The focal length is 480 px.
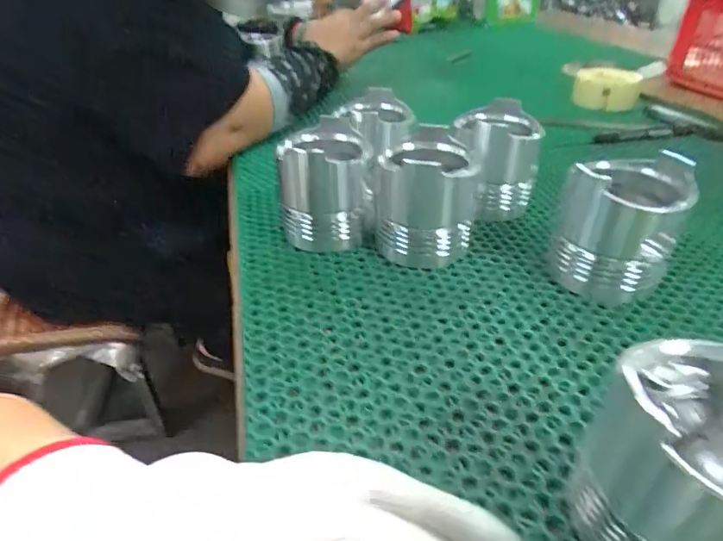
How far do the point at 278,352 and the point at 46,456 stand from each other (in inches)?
6.64

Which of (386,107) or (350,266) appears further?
(386,107)

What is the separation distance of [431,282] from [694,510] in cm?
23.8

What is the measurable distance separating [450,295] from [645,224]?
0.145 metres

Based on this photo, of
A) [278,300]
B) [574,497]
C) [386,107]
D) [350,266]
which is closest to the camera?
[574,497]

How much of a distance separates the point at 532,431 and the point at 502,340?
7.4 cm

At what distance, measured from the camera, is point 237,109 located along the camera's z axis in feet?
1.858

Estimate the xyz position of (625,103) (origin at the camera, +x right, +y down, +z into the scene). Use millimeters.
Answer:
(409, -258, 742)

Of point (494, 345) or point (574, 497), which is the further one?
point (494, 345)

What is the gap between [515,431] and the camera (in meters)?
0.278

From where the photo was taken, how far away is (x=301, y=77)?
67.2cm

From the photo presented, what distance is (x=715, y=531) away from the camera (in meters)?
0.182

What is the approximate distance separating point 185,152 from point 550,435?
1.744 feet

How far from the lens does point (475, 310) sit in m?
0.367

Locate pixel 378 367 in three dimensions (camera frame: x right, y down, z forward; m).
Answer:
(0.011, 0.065, 0.321)

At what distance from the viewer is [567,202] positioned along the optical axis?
0.364 metres

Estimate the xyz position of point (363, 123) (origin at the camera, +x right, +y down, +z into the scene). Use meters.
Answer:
(0.002, -0.140, 0.456)

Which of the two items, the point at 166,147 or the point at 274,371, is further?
the point at 166,147

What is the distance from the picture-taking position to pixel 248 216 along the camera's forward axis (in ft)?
1.660

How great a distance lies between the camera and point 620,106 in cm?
74.4

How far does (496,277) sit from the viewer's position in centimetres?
39.9

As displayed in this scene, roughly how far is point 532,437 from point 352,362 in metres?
0.121

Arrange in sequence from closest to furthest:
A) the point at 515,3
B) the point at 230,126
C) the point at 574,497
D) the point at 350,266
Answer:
the point at 574,497, the point at 350,266, the point at 230,126, the point at 515,3
